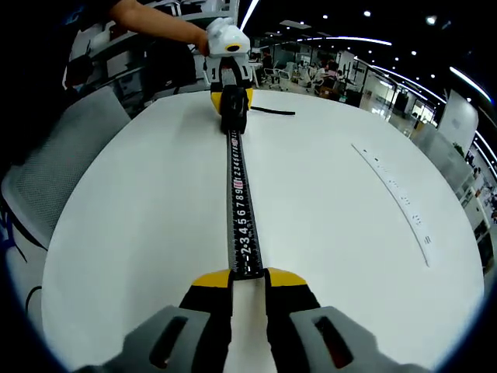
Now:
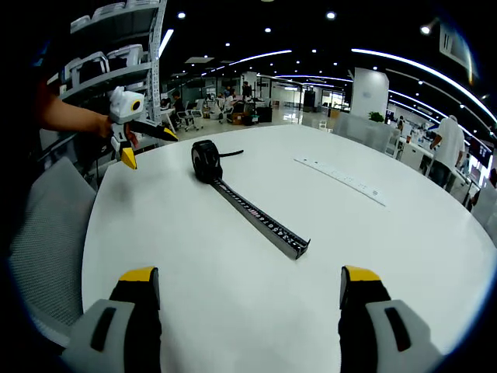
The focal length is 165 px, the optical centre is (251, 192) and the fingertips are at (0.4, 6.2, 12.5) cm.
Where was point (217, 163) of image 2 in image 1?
[242, 113]
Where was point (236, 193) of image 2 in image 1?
[243, 153]
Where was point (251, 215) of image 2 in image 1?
[231, 185]
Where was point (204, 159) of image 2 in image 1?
[229, 106]
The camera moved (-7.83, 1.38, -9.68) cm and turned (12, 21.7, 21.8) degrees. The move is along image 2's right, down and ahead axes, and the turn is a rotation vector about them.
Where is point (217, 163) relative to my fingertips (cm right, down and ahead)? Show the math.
Same point in image 1: (242, 113)
Lens distortion: small
Without the rotation = (242, 113) rotated by (-12, -21.7, -21.8) degrees = (154, 166)
Parallax in x = 154 - 217 = -63 px
Pixels from centre = 154 - 251 = -97 px
Depth = (focal length × move right - pixels from centre × move ahead) / parallax = (165 × (-7.83) - (-97) × (-9.68)) / (-63) = (-1291.95 - 938.96) / (-63) = -2230.91 / (-63) = 35.4 cm
Right of the camera ≈ -7.5 cm
Down from the camera ≈ -6.4 cm
Offset = (right, down, depth) - fingertips = (-7.5, -6.4, 35.4) - (0.4, 6.2, 12.5) = (-7.9, -12.6, 22.9) cm
Between the fingers? no
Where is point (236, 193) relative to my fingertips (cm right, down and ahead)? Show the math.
Same point in image 1: (243, 153)
Lens distortion: small
Without the rotation = (243, 153) rotated by (-12, -21.7, -21.8) degrees = (169, 204)
Parallax in x = 169 - 236 = -67 px
Pixels from centre = 169 - 251 = -82 px
Depth = (focal length × move right - pixels from centre × move ahead) / parallax = (165 × (-7.83) - (-82) × (-9.68)) / (-67) = (-1291.95 - 793.76) / (-67) = -2085.71 / (-67) = 31.1 cm
Right of the camera = (x - centre x) × depth / focal length = (236 - 251) × 31.1 / 165 = -2.8 cm
Down from the camera = (y - centre y) × depth / focal length = (193 - 192) × 31.1 / 165 = 0.2 cm
Offset = (right, down, depth) - fingertips = (-2.8, 0.2, 31.1) - (0.4, 6.2, 12.5) = (-3.2, -6.0, 18.6) cm
Between the fingers? no
